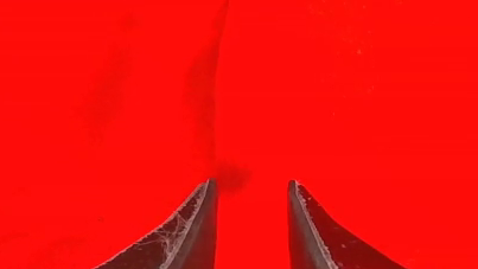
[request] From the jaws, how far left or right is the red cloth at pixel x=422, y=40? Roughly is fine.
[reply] right by 6 cm
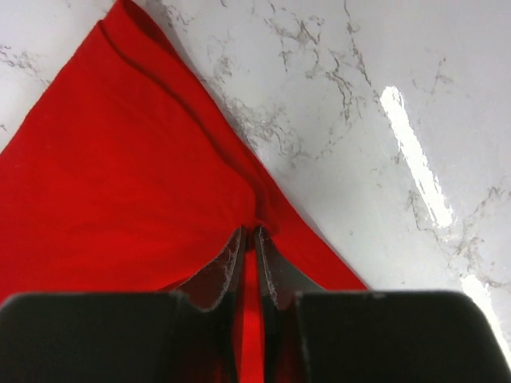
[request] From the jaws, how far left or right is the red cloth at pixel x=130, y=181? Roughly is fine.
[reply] left by 7 cm
